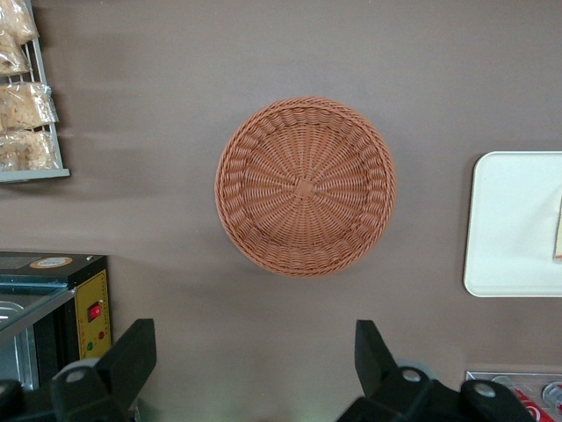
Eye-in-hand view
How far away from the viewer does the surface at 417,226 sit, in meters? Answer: The depth is 0.62 meters.
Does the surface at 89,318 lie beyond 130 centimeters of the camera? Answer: no
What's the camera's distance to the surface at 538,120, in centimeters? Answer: About 58 centimeters.
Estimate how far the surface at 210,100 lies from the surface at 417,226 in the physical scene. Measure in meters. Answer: That's roughly 0.43 meters.
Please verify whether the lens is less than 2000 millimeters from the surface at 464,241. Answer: yes
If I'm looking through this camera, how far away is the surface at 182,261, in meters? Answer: I'd say 0.64 meters.
